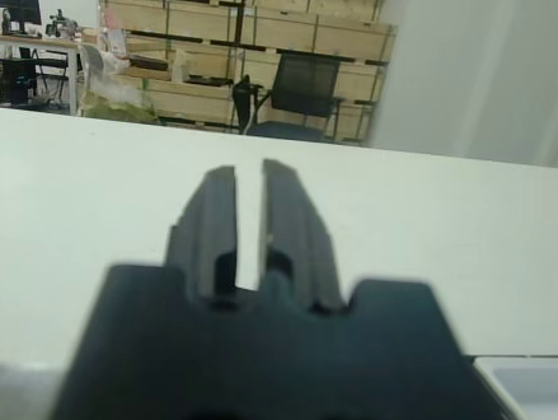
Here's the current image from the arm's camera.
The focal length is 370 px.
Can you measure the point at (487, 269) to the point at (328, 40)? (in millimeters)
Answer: 2444 millimeters
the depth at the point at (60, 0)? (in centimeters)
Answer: 276.0 centimeters
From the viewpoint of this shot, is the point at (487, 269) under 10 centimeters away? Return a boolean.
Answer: false
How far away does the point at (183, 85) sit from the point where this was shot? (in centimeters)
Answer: 242.4 centimeters
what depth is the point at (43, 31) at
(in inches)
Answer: 106.8 inches
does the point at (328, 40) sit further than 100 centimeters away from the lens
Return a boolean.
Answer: true
